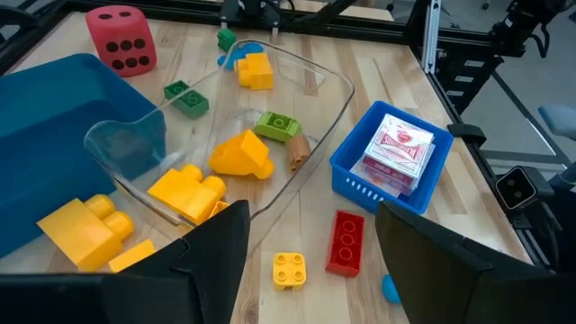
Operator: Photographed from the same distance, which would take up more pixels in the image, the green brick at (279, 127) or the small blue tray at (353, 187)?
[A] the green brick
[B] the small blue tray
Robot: B
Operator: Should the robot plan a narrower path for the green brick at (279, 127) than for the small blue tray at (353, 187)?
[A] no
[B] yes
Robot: B
